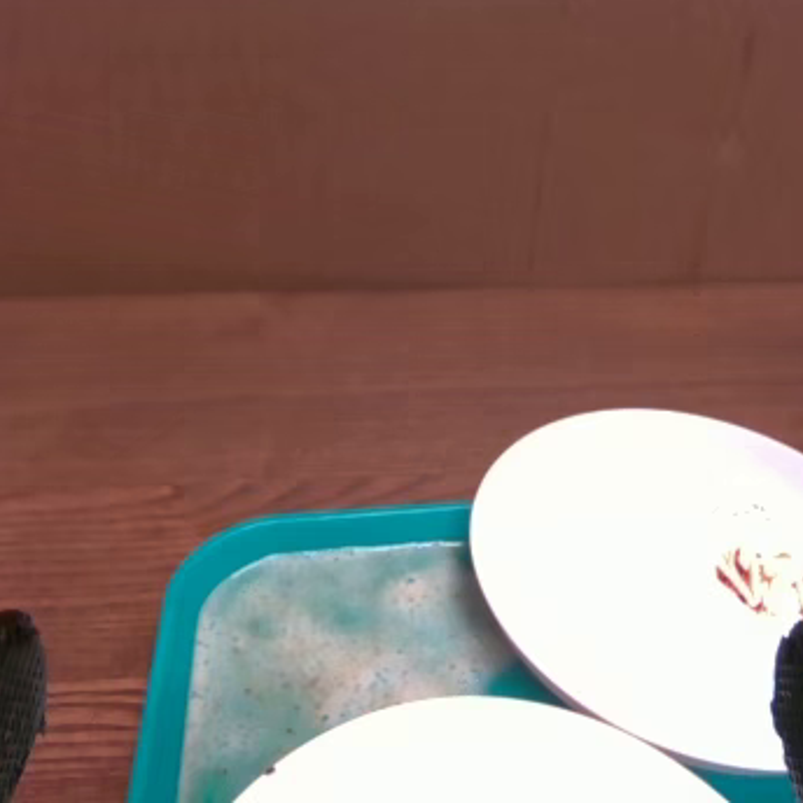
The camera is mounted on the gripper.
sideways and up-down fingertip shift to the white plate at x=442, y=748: right: 9 millimetres / down: 111 millimetres
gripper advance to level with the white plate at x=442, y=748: 73 millimetres
